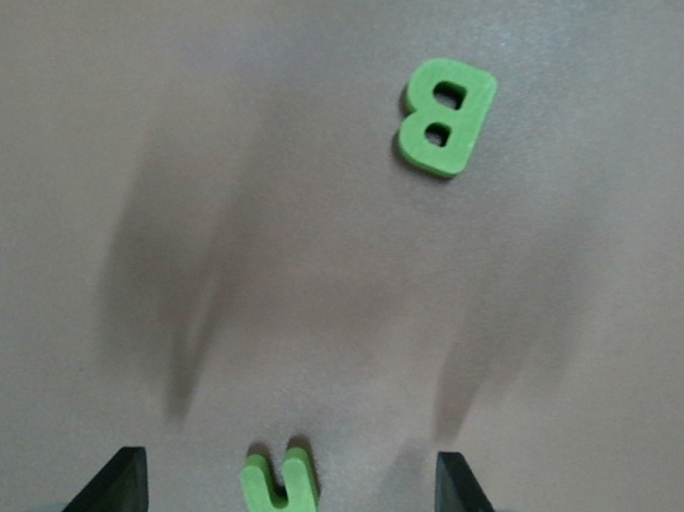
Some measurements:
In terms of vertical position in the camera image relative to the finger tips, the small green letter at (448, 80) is further up.
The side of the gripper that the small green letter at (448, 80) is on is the right.
